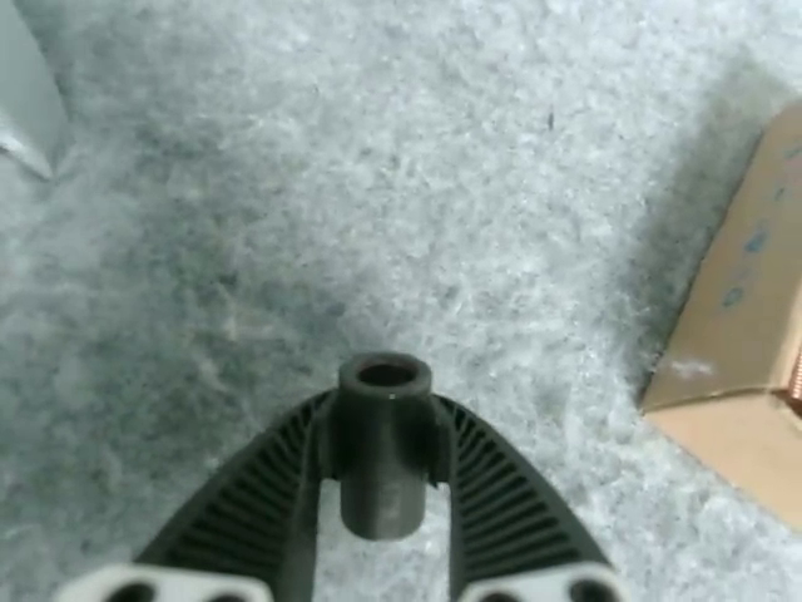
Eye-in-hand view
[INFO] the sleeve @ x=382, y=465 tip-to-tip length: 0.039 m
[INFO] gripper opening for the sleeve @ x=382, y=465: 0.025 m
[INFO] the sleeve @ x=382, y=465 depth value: 0.113 m
